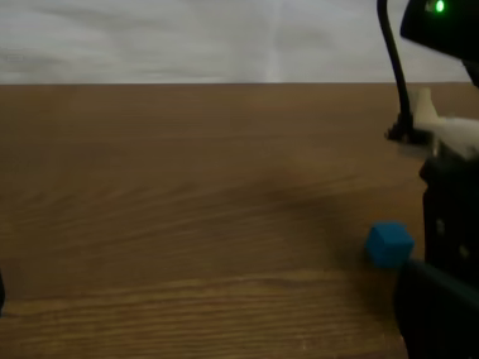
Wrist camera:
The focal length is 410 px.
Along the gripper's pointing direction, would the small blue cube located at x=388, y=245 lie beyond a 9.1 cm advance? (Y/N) Y
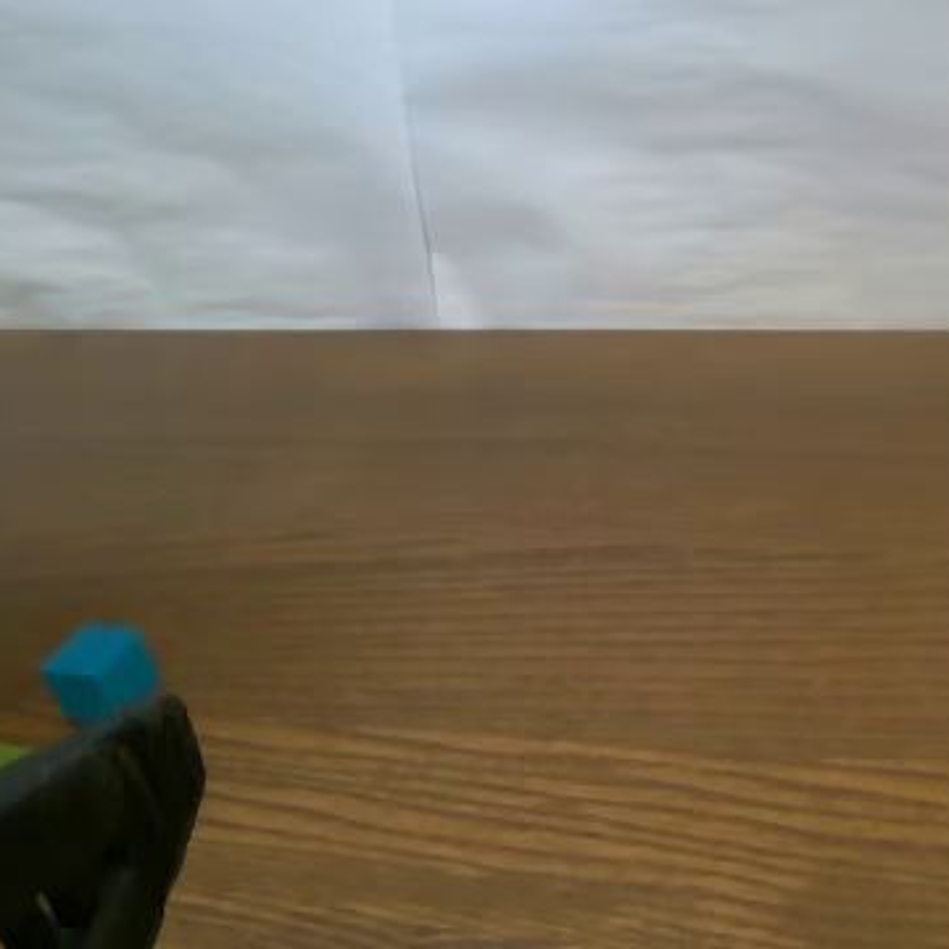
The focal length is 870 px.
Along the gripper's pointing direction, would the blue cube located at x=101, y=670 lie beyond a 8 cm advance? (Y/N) Y
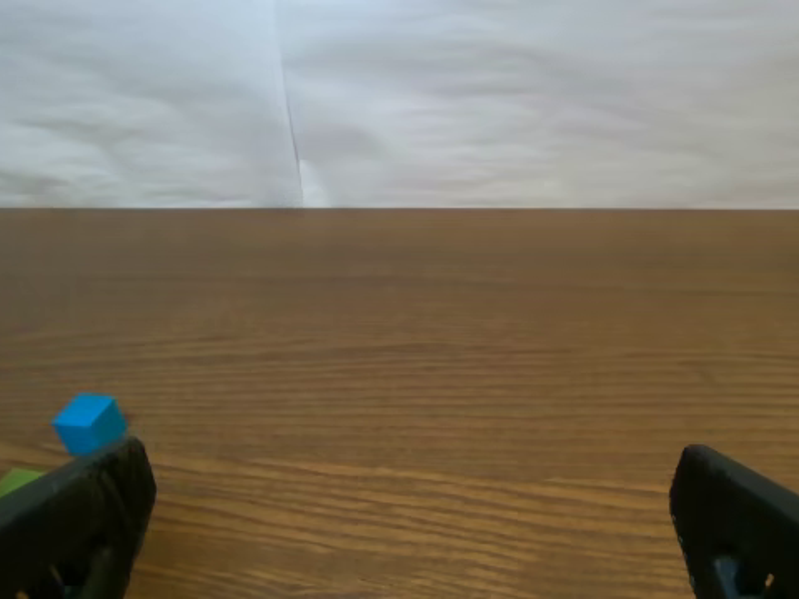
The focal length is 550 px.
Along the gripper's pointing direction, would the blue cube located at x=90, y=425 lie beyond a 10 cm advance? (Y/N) Y
